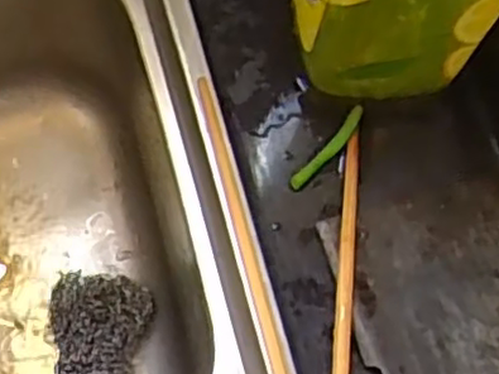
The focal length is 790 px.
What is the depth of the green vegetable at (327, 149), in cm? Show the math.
Endpoints: (363, 110), (292, 190)
Real size ≈ 5.4 cm
Size in pixels = √((363 - 292)² + (190 - 110)²) = 107 px
Depth = focal length · real size / size in pixels = 790 · 5.4 / 107 = 39.9 cm
